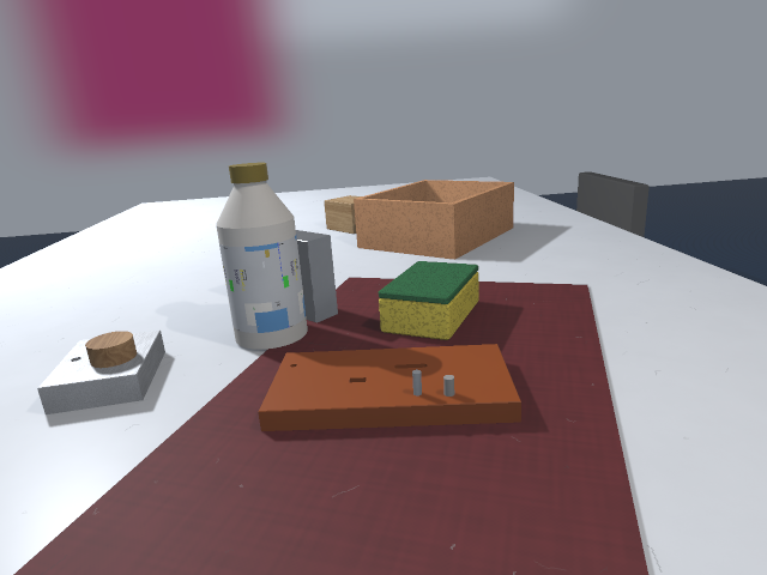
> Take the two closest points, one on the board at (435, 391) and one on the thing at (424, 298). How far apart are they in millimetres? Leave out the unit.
39
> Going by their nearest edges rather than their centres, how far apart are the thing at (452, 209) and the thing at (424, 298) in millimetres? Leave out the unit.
146
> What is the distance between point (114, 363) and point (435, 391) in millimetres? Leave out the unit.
235
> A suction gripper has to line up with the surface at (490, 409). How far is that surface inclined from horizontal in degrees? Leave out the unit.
88
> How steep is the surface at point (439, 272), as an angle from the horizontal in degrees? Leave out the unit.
0
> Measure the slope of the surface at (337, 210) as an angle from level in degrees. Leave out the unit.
90
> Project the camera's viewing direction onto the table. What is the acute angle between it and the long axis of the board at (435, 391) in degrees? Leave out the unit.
87
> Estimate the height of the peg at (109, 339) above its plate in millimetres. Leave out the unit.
15
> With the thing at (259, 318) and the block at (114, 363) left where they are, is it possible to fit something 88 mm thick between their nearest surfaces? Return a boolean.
false
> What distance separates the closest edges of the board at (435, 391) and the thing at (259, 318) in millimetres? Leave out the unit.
45
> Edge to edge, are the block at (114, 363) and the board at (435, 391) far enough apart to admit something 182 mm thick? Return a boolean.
false
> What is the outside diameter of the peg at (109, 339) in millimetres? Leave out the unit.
32
